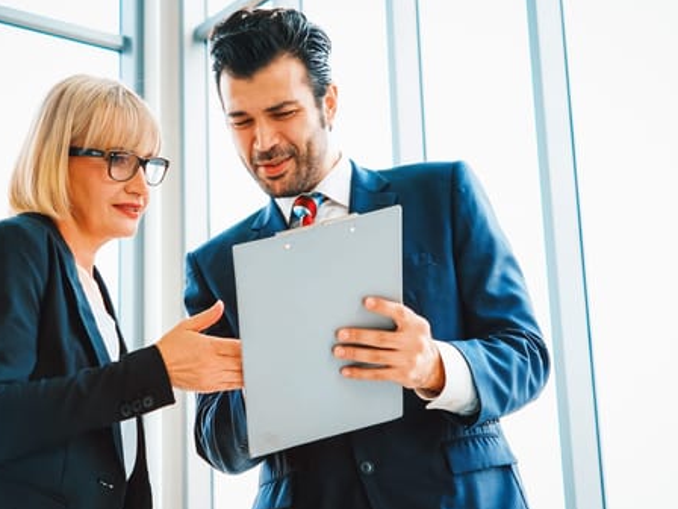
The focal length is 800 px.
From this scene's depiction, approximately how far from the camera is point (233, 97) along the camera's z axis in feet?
5.37

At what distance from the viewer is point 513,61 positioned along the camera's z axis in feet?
7.93

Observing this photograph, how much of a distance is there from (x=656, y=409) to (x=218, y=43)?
135cm

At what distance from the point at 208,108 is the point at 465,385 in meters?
3.22

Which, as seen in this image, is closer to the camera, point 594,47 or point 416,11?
point 594,47

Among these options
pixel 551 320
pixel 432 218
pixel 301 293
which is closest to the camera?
pixel 301 293

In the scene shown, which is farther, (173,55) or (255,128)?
(173,55)

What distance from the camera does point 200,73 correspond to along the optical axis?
13.8 feet

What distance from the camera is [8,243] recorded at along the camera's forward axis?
4.31ft

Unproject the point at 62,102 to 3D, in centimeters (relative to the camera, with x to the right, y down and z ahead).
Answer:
(-54, -30, 155)

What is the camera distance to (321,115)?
1.68 m

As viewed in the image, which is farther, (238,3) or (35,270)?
(238,3)

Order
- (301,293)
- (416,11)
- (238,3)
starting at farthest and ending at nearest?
(238,3)
(416,11)
(301,293)

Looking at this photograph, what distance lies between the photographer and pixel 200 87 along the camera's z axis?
4173 mm

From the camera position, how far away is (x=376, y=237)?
3.79 ft

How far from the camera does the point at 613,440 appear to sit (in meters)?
2.08

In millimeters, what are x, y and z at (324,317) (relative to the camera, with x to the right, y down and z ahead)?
(-22, 94, 1193)

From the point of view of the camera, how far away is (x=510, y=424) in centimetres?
233

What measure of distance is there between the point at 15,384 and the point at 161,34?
327cm

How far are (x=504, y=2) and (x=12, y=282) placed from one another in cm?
176

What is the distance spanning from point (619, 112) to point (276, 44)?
979mm

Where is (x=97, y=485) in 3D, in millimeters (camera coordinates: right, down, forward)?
(-396, 379, 1296)

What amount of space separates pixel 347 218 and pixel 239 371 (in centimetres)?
34
